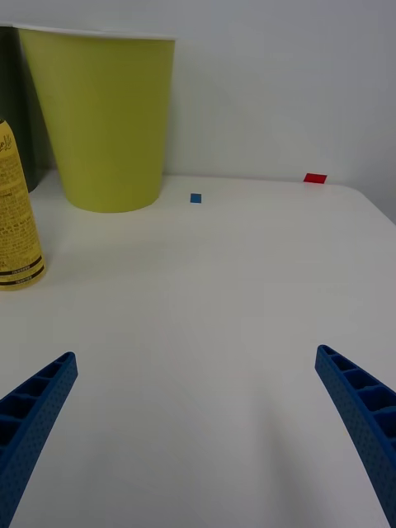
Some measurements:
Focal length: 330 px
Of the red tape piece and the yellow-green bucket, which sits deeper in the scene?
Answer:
the red tape piece
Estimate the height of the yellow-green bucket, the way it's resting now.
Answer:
~0.222 metres
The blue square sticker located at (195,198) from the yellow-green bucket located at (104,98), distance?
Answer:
~0.222 metres
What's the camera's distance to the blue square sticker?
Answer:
~0.562 metres
